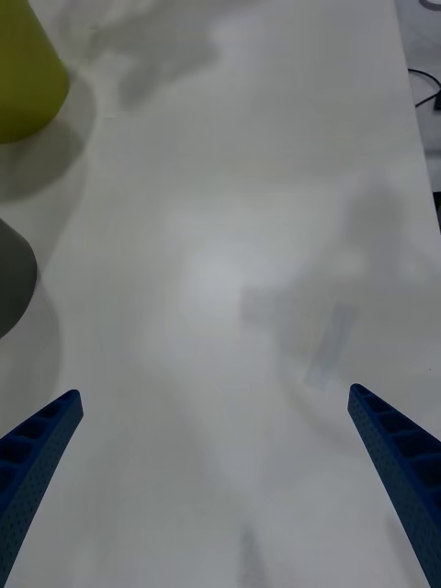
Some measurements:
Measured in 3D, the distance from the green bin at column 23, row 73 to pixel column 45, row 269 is 23.5 centimetres.
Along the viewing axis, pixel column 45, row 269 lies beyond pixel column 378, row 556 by 15.6 centimetres.
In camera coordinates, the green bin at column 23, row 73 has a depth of 42.6 centimetres.
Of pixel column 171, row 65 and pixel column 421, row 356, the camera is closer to pixel column 421, row 356.
